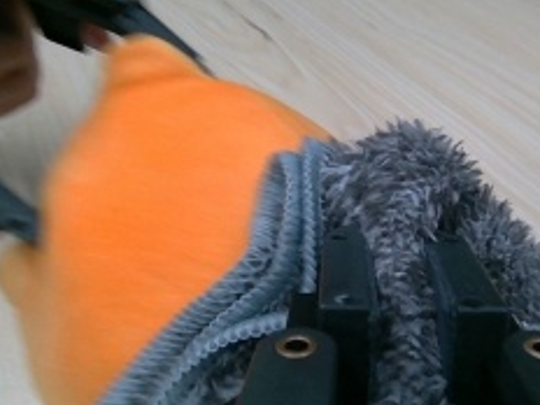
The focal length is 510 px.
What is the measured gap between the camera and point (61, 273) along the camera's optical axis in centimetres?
10.5

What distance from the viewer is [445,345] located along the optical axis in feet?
0.241

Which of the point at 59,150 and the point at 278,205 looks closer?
the point at 278,205

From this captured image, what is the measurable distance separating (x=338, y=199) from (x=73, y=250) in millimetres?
54

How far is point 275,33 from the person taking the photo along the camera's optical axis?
416 mm

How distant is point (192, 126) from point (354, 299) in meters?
0.079

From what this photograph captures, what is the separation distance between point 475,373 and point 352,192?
4.3 cm

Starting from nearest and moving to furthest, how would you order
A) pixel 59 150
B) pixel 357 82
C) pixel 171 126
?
pixel 171 126 < pixel 59 150 < pixel 357 82

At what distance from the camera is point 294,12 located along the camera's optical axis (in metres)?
0.442

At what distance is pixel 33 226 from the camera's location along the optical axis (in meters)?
0.130

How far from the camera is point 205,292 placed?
0.304 ft

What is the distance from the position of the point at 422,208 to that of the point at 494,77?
0.297 meters

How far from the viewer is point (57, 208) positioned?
0.115 m

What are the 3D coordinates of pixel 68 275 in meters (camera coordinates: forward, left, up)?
(0.104, 0.039, -0.014)

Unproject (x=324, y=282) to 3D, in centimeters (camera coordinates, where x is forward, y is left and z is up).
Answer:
(7.8, -0.9, -1.2)

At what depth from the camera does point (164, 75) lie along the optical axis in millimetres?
150

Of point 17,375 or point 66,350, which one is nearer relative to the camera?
point 66,350
